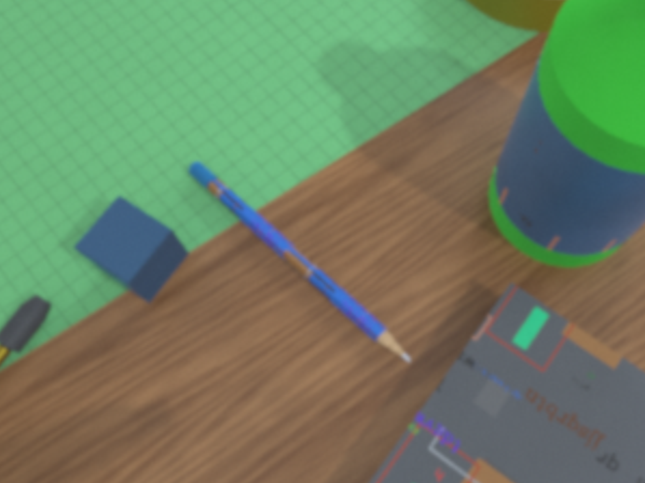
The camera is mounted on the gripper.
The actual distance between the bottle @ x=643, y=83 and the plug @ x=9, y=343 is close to 25.8 cm.
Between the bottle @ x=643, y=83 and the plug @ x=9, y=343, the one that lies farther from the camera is the plug.
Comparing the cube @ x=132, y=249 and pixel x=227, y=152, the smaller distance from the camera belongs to the cube @ x=132, y=249.
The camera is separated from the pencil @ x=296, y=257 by 27.9 cm.
